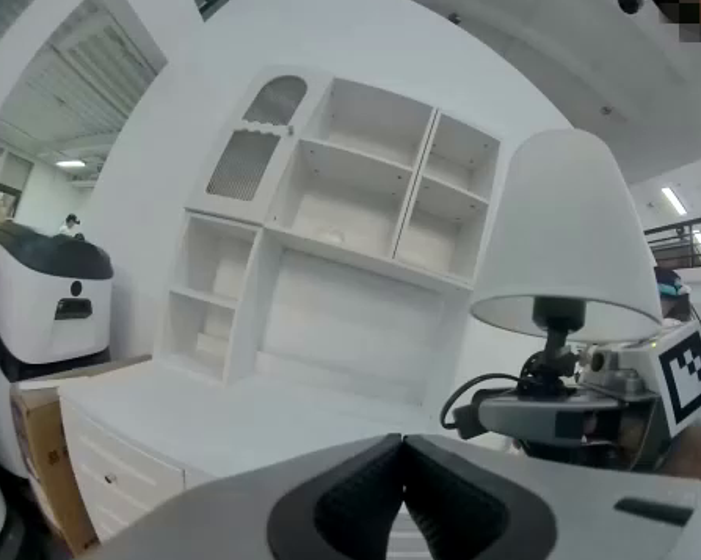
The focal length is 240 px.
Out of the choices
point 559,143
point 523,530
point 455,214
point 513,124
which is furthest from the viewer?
point 513,124

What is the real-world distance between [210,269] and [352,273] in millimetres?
576

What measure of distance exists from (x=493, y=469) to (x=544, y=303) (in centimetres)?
14.6

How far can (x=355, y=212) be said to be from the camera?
996 millimetres

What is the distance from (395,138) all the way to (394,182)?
33.8cm

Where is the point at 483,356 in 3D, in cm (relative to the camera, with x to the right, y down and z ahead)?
(60.2, 34.1, 92.1)

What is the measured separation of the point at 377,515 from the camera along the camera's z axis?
2.63 inches

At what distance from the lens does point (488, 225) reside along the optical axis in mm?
735

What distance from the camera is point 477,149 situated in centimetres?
88.6

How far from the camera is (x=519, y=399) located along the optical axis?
123mm

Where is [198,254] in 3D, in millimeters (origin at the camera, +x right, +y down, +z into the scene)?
(-560, -106, 849)

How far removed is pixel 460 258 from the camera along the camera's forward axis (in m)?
0.867

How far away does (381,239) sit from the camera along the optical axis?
977mm

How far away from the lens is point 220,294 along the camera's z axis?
3.219ft

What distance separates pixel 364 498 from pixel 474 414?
0.406 feet

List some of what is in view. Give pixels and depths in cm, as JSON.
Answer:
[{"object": "lamp", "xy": [570, 231], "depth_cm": 10.9}]

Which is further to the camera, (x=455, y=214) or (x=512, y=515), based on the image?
(x=455, y=214)
